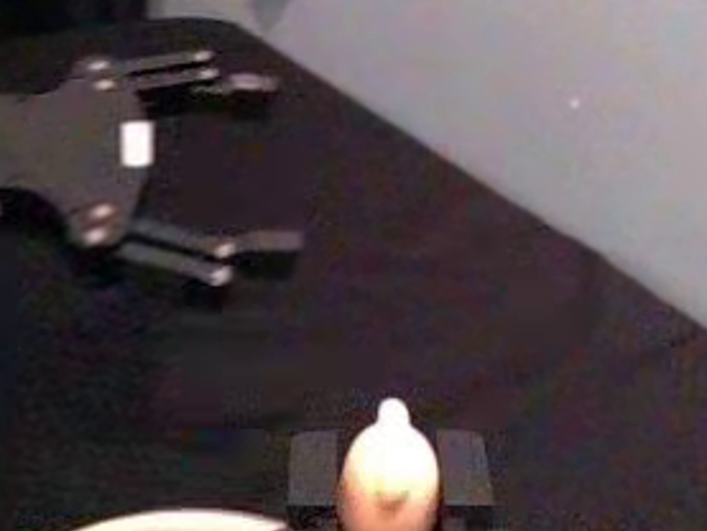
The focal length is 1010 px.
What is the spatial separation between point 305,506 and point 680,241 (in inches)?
16.36

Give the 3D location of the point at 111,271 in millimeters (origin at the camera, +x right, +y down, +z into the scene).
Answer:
(-81, 2, 337)

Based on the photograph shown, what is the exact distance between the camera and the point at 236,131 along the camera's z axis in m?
0.67

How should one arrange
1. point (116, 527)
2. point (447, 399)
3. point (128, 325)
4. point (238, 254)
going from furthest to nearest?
point (128, 325) → point (447, 399) → point (238, 254) → point (116, 527)

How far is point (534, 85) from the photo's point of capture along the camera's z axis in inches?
22.73

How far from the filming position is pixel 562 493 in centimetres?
40.8

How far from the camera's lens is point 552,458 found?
42.4 centimetres

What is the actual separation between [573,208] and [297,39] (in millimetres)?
303

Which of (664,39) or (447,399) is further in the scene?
(664,39)

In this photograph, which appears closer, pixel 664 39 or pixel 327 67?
pixel 664 39

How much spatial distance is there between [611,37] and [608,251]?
120 mm

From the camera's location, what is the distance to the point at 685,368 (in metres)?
0.48

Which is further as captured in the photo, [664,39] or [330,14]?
[330,14]

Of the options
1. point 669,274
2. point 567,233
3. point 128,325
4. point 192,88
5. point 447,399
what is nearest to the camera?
point 192,88

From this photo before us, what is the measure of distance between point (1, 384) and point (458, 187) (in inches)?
11.80

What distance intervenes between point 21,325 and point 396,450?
360 mm

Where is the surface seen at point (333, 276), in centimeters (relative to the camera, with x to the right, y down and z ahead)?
(-1.1, 0.5, 52.8)

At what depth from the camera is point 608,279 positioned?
0.54 m

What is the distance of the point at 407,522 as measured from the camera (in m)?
0.15

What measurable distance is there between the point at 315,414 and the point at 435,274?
0.420 ft

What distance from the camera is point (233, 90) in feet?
1.26

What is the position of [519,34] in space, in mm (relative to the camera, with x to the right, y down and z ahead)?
(97, -135, 578)

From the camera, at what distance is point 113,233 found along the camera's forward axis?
0.33 m
